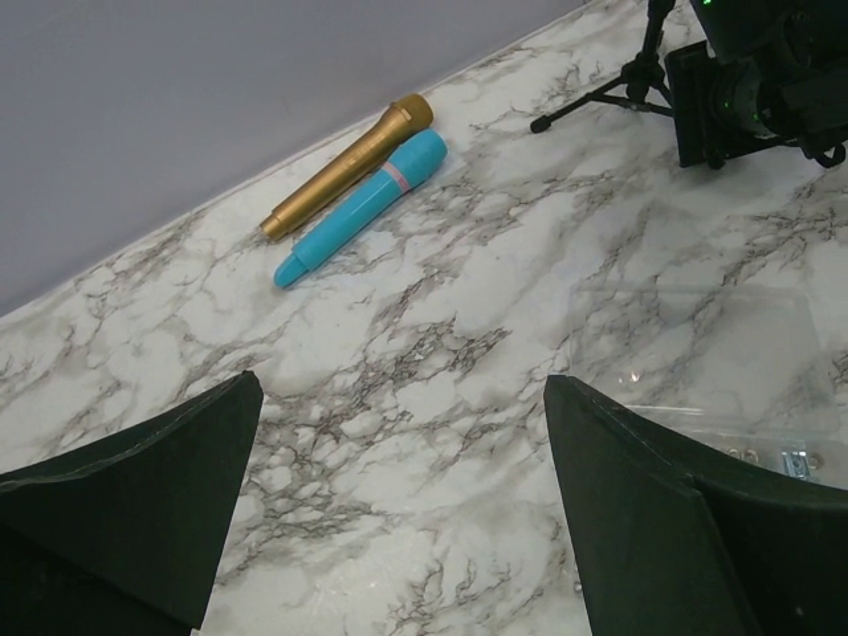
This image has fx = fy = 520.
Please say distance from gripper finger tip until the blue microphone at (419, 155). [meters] Looks like 0.450 m.
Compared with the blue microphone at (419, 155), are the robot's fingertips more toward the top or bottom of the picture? The robot's fingertips are closer to the bottom edge than the blue microphone at (419, 155).
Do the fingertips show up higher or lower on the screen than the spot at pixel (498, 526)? In the photo, the fingertips appear higher than the spot at pixel (498, 526).
